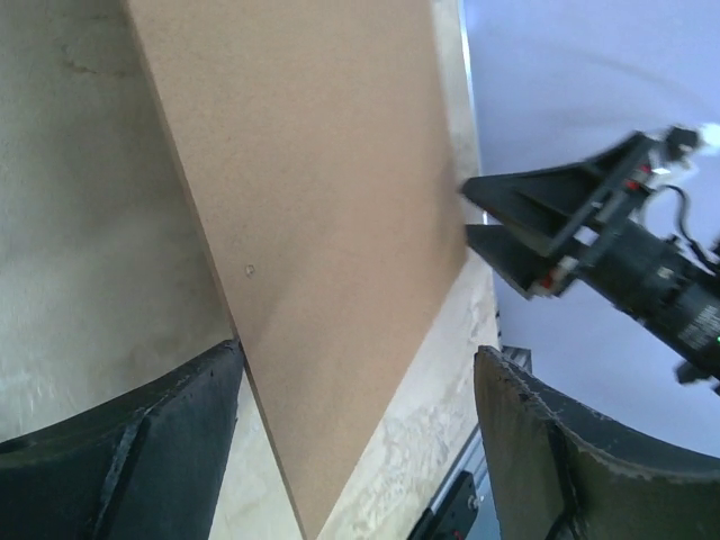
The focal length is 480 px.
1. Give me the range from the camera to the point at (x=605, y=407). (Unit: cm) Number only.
60.6
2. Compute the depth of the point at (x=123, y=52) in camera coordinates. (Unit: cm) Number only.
20.0
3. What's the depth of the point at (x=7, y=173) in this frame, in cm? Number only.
17.4
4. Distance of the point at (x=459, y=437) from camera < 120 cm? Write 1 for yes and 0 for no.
1
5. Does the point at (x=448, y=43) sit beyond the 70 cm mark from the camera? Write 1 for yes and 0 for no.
0
